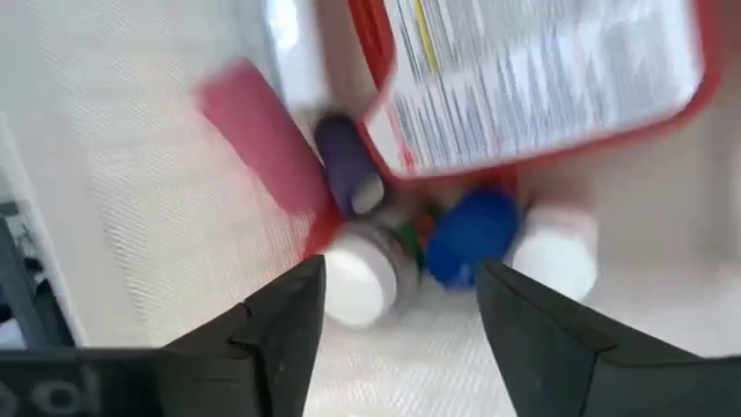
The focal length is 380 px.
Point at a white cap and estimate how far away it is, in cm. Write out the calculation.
Pixel: (361, 277)
Endpoints: (359, 236), (361, 326)
Span in the image = sqrt((361 - 359)^2 + (326 - 236)^2) = 90 px
True span: about 5.6 cm
Distance = focal length * true span / span in the image = 380 * 5.6 / 90 = 23.6 cm
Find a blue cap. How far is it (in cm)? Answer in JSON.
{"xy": [475, 235], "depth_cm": 21.3}
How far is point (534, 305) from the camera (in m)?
0.076
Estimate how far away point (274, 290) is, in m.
0.081
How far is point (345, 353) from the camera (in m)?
0.251
